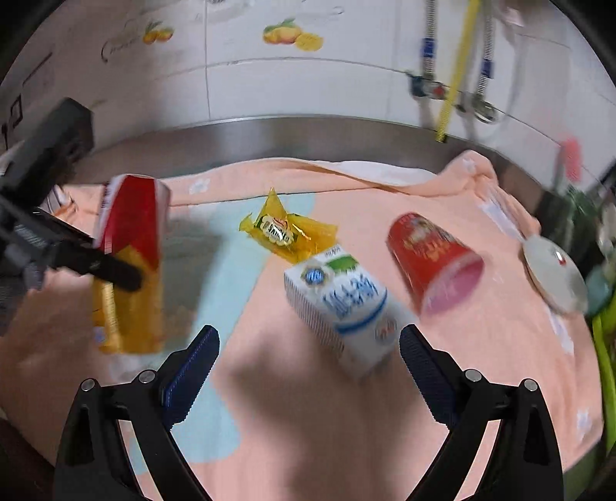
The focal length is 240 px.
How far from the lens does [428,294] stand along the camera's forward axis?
7.24 inches

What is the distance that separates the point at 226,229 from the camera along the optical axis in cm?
30.6

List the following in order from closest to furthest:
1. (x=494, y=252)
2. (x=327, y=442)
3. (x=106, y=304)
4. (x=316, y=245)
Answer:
(x=106, y=304) < (x=327, y=442) < (x=316, y=245) < (x=494, y=252)

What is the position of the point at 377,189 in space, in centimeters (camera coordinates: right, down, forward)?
(12.1, -12.6, 38.4)

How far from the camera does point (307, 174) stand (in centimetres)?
37.9

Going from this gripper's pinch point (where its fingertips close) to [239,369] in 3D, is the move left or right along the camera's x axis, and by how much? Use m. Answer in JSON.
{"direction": "left", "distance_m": 0.058}

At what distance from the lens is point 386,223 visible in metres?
0.32

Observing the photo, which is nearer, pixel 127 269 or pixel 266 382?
pixel 127 269

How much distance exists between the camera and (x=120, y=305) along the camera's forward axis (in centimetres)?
12.4

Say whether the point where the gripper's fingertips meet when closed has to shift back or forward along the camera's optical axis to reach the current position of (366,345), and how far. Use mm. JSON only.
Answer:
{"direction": "forward", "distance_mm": 27}

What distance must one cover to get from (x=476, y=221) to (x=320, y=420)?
0.41 m

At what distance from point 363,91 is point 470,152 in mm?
257

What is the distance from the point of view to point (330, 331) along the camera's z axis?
0.17 m

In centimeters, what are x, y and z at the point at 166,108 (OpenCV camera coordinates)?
(-25.8, -28.2, 30.8)

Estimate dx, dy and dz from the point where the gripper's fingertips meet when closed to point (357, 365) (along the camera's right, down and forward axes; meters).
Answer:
(0.035, 0.038, 0.028)

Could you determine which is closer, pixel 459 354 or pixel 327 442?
pixel 327 442

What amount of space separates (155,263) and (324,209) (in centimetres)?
24.7

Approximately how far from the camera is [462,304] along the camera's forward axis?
226mm

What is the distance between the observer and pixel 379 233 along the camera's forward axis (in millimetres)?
308

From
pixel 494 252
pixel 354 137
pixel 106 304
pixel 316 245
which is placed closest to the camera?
pixel 106 304

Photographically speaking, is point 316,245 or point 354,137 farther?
point 354,137

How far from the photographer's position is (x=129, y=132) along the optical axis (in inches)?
12.57

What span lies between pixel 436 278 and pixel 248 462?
8.23 inches

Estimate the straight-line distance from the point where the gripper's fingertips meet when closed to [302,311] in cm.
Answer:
7.6

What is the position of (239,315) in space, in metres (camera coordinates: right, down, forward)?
(-0.065, 0.051, 0.217)

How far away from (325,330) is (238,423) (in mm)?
103

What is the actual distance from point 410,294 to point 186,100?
1.526 ft
